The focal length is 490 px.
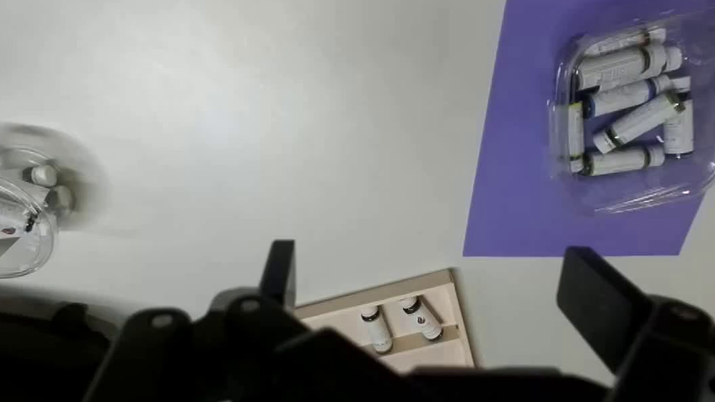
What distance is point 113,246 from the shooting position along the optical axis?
54.6 centimetres

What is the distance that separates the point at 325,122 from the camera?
0.493 metres

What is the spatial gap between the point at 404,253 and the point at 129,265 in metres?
0.319

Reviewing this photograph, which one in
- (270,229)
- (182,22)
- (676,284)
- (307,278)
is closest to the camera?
(182,22)

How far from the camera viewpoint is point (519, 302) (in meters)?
0.626

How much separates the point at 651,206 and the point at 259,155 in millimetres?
434

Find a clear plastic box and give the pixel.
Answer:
(713, 115)

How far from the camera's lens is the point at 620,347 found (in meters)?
0.131

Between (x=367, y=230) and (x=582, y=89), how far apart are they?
25.8 cm

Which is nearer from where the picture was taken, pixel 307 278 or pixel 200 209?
pixel 200 209

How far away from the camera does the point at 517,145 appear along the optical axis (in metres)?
0.518

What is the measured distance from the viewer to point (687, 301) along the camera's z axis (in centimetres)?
64.2

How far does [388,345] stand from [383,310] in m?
0.047

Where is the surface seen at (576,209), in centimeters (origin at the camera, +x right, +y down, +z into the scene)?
(24.4, 1.0, 56.3)

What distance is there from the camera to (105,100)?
0.465 meters

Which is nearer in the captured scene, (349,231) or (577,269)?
(577,269)

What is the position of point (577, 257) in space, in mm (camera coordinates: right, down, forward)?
(66, 17, 152)

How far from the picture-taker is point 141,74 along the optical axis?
456 mm
